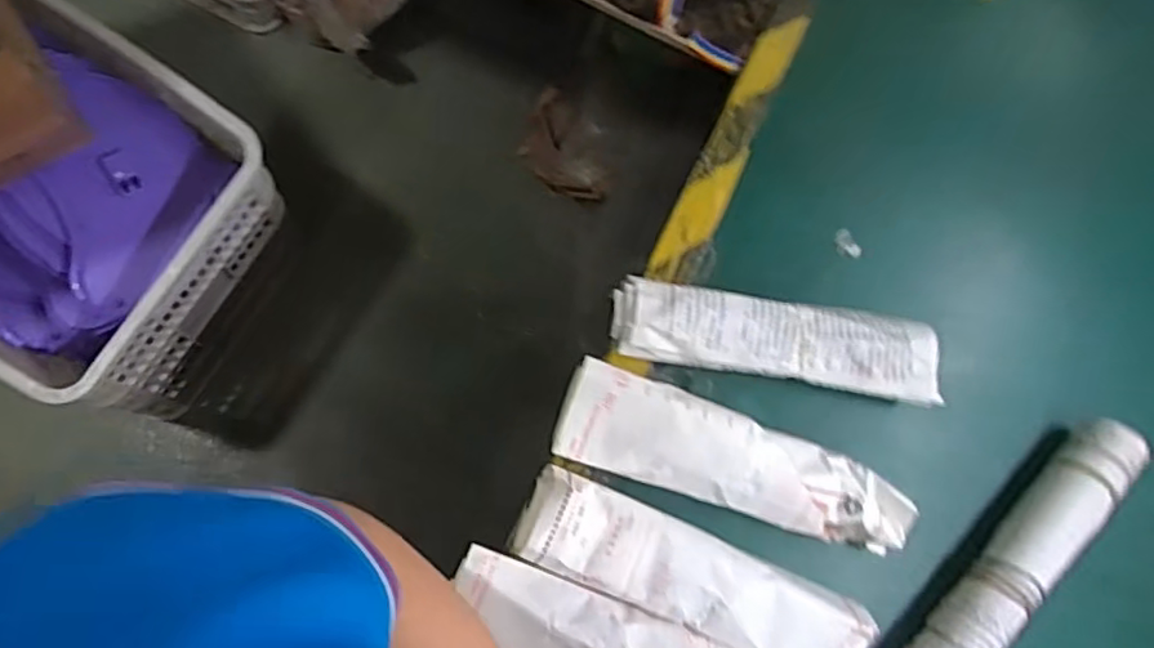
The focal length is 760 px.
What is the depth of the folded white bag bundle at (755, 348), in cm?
63.6
